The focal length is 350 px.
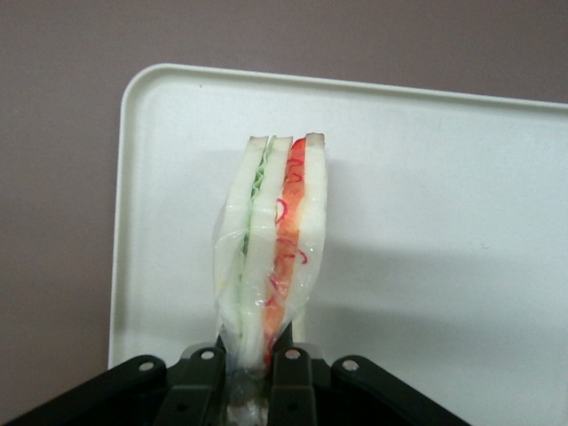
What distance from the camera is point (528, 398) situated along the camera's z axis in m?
0.273

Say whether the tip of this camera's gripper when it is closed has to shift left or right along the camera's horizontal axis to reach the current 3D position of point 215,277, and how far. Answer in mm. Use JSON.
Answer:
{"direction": "left", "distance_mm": 22}

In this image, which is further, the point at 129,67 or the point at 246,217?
the point at 129,67

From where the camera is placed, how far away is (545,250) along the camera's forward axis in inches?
10.30

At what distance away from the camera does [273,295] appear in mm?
154

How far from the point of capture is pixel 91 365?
0.925 ft

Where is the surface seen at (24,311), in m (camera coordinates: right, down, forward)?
(-0.214, 0.077, 0.279)

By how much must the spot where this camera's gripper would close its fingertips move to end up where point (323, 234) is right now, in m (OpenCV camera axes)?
(0.031, -0.044, 0.011)

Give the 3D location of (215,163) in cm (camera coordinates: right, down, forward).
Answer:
(-5.4, -4.1, 26.1)

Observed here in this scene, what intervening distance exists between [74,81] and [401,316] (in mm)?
310

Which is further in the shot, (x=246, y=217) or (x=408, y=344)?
(x=408, y=344)

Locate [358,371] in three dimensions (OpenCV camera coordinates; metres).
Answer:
(0.022, 0.047, 0.106)

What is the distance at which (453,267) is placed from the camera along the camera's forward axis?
264 millimetres

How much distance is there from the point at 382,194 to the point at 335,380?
177 millimetres

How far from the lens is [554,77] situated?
0.249m

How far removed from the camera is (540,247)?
0.857 feet

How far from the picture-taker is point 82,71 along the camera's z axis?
0.850ft

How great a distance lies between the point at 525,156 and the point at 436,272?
10.8 centimetres

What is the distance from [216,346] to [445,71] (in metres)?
0.245

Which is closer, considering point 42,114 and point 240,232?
point 240,232

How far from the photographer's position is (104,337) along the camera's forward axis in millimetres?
279

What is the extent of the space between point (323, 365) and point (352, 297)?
15.4 centimetres

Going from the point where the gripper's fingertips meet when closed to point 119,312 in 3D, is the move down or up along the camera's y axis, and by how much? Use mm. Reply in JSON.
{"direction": "down", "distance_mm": 23}

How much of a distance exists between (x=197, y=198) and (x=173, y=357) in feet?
0.426

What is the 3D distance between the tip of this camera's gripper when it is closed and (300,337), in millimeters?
19
